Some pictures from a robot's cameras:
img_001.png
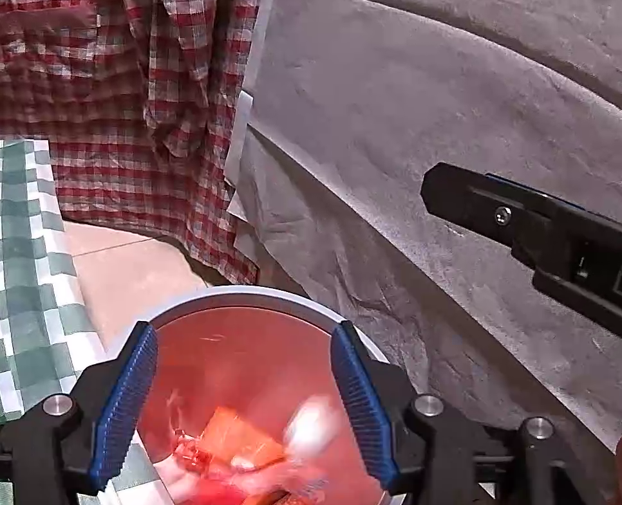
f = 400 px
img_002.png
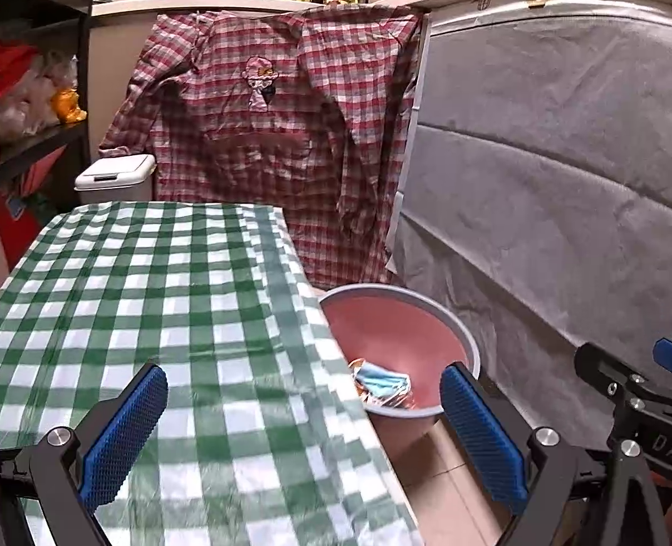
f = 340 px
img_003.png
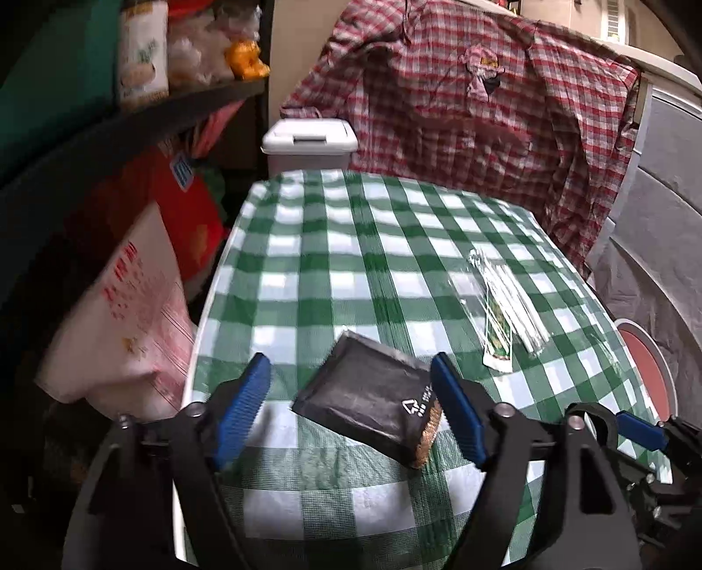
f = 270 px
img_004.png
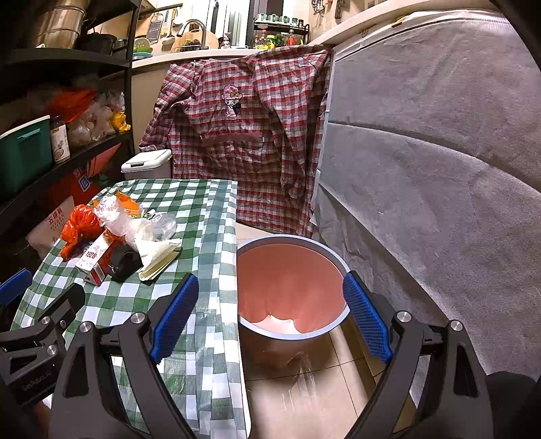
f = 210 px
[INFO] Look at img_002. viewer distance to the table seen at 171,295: 39.8 centimetres
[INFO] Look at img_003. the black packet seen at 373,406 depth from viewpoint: 15.3 centimetres
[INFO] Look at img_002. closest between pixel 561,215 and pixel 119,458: pixel 119,458
